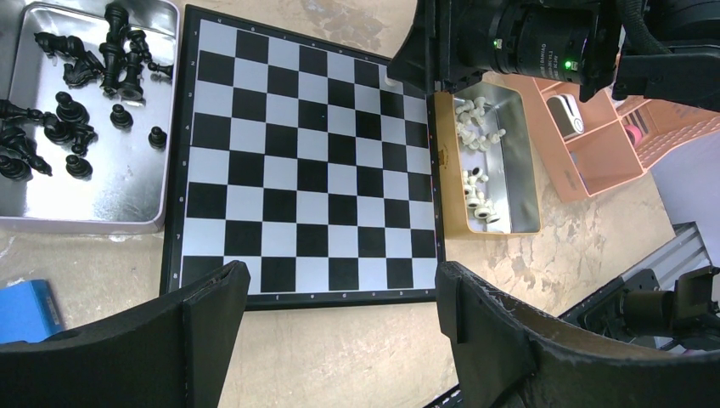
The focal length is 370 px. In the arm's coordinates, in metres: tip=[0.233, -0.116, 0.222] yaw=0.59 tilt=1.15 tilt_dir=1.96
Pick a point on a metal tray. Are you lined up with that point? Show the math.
Metal tray: pixel (111, 204)
Spot straight below the gripper: (263, 291)
Offset right in the image ≈ -0.125 m
Offset up in the image ≈ 0.065 m
Image right, in the arm's axes = (cos(yaw), sin(yaw)) = (cos(0.59), sin(0.59)) = (0.831, 0.556)
Image up, in the arm's axes = (-sin(yaw), cos(yaw)) = (-0.556, 0.831)
Move = offset right × image right + offset up × image up = -0.125 × (0.831, 0.556) + 0.065 × (-0.556, 0.831) = (-0.140, -0.015) m
Goal = tip + move = (0.233, -0.116) + (-0.140, -0.015) = (0.093, -0.131) m
Distance to move = √((-0.140)² + (-0.015)²) = 0.141 m
Lined up (within 0.02 m)? 0.141 ≥ 0.02, so no
